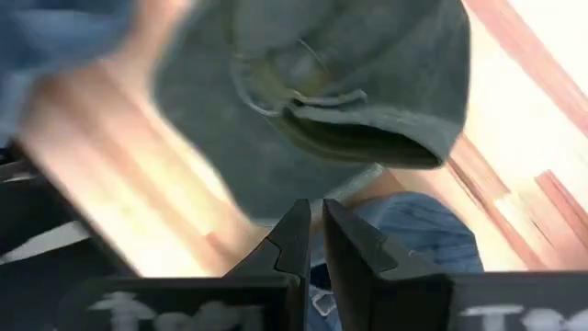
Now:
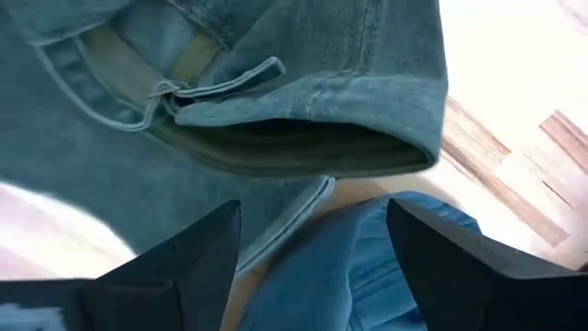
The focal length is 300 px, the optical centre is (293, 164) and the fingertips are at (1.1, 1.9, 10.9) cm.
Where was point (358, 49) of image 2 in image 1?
[413, 97]
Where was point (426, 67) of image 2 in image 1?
[451, 116]
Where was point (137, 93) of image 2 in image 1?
[271, 95]
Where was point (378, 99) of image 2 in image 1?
[417, 126]
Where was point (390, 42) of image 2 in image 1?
[433, 98]
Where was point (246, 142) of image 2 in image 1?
[329, 138]
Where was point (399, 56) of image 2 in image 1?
[435, 107]
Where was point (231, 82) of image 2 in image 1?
[334, 100]
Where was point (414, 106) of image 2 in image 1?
[439, 135]
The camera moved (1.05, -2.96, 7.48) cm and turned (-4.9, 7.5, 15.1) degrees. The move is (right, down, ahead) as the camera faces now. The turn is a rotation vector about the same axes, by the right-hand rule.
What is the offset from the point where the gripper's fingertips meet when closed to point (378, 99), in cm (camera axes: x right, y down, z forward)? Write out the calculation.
Match in image 1: (417, 126)
Lens distortion: small
Without the rotation = (417, 126) rotated by (4.9, -7.5, -15.1) degrees = (358, 77)
Parallax in y = 77 - 99 = -22 px
Pixels from centre = 77 - 164 = -87 px
Depth = (focal length * move down - pixels from centre * move ahead) / parallax = (300 * (-2.96) - (-87) * 7.48) / (-22) = (-888 - (-650.76)) / (-22) = -237.24 / (-22) = 10.8 cm
Right of the camera = (x - centre x) * depth / focal length = (378 - 293) * 10.8 / 300 = 3.1 cm
Down from the camera = (y - centre y) * depth / focal length = (99 - 164) * 10.8 / 300 = -2.3 cm
From the fingertips = (right, down, depth) - fingertips = (3.1, -2.3, 10.8) - (1.1, 1.9, 10.9) = (2.0, -4.2, -0.1) cm
Is that point where the fingertips would close? no
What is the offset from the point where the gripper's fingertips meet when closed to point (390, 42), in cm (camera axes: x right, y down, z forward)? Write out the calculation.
Match in image 1: (433, 98)
Lens distortion: small, but the shift is too small to rely on once the turn is undone
Estimated depth ≈ 11.7 cm
Right of the camera = (x - centre x) * depth / focal length = (390 - 293) * 11.7 / 300 = 3.8 cm
Down from the camera = (y - centre y) * depth / focal length = (42 - 164) * 11.7 / 300 = -4.8 cm
From the fingertips = (right, down, depth) - fingertips = (3.8, -4.8, 11.7) - (1.1, 1.9, 10.9) = (2.7, -6.7, 0.8) cm
Is that point where the fingertips would close? no
